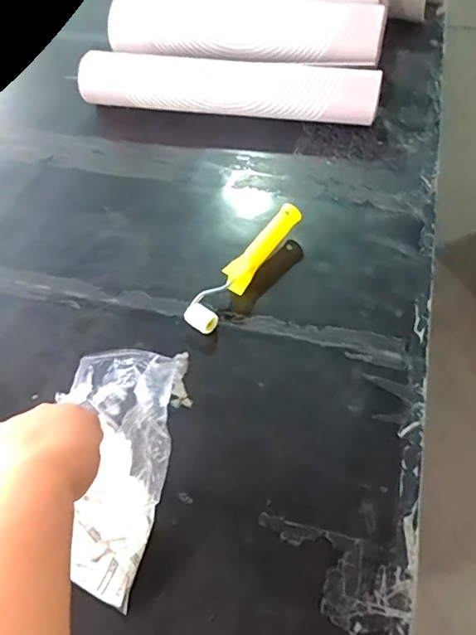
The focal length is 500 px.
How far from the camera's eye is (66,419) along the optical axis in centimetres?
38.8

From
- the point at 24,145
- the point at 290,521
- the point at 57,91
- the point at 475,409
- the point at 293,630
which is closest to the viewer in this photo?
the point at 293,630

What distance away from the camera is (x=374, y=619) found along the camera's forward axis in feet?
1.339

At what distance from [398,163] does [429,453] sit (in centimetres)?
96.6

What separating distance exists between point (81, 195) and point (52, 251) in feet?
0.373

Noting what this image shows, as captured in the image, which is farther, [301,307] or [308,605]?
[301,307]

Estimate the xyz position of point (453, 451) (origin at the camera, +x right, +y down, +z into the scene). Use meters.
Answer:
(0.614, 0.382, 1.414)

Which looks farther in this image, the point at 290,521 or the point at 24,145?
the point at 24,145

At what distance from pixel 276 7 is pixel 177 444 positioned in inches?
32.64

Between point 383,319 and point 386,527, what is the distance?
235mm

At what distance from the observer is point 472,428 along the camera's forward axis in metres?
1.469

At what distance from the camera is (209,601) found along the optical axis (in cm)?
42.3

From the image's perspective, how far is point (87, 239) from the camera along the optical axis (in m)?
0.698

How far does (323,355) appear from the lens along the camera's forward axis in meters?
0.553

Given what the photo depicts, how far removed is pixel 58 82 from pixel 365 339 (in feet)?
2.884

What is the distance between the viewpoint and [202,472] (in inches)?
19.12

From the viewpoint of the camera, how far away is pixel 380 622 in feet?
1.335

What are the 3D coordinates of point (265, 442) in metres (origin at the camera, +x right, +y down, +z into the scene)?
(0.028, 0.127, 0.503)

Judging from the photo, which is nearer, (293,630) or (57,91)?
(293,630)

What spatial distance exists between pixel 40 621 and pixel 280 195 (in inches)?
22.84

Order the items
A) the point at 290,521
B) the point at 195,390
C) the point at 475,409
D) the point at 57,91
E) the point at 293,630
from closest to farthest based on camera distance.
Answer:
the point at 293,630 < the point at 290,521 < the point at 195,390 < the point at 57,91 < the point at 475,409

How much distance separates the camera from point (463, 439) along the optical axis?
56.77 inches

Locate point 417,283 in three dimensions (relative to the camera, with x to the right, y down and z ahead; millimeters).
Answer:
(221, -42, 609)
